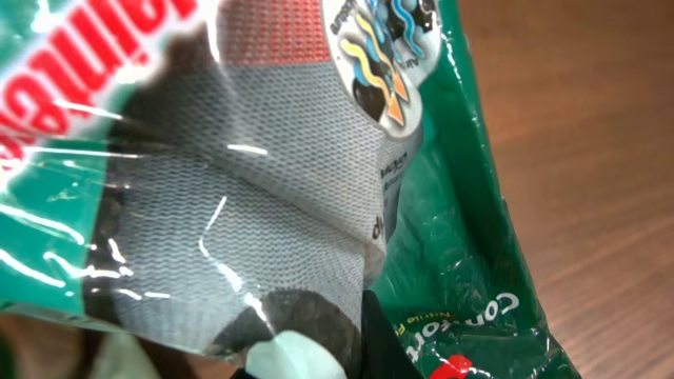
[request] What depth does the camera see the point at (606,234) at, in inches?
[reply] About 12.3 inches
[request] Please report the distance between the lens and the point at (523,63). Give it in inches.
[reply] About 12.9 inches
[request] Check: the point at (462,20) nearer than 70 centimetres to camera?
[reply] Yes
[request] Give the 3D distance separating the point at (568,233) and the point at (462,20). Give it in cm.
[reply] About 21.4 centimetres
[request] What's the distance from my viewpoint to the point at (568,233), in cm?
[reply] About 29.9 centimetres
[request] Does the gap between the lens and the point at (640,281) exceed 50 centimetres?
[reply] No
